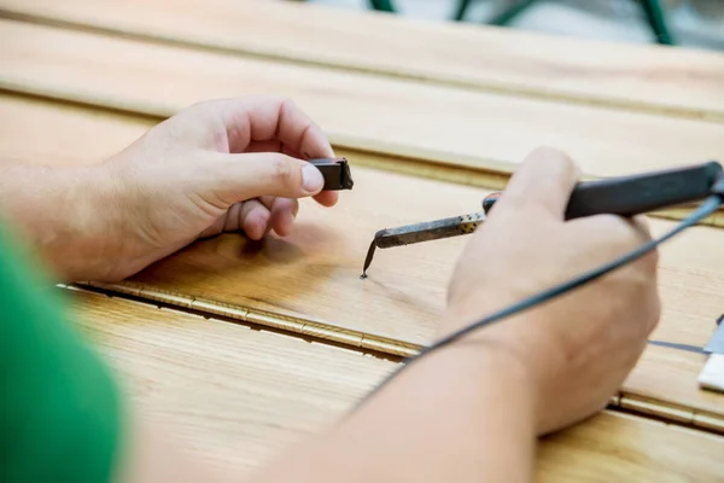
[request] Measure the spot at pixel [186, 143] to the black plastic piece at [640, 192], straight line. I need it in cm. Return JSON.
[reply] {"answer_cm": 23.6}
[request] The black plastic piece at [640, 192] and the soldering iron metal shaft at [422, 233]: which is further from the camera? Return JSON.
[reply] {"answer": "soldering iron metal shaft"}
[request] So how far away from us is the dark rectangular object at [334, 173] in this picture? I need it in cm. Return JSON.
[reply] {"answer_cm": 65.1}
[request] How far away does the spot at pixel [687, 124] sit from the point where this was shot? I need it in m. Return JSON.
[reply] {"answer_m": 0.751}
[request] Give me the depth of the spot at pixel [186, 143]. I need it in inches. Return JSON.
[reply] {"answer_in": 25.1}
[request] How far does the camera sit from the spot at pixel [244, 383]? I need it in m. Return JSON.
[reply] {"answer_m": 0.554}
